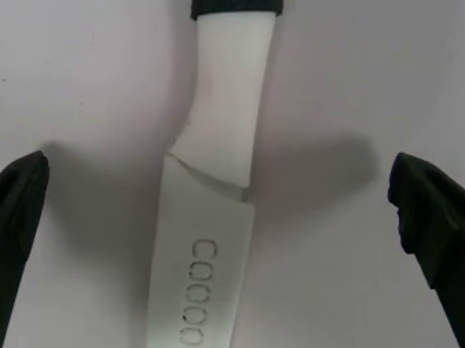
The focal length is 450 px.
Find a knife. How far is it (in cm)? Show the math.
Position in the image: (207, 209)
Edge pixels: (164, 165), (249, 176)
Size in the image = sqrt((249 - 164)^2 + (176 - 165)^2) = 86 px
Physical size ≈ 2.3 cm
Depth = focal length * physical size / size in the image = 450 * 2.3 / 86 = 12.0 cm
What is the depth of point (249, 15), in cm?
11.0
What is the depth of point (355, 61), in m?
0.124
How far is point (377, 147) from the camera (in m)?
0.130
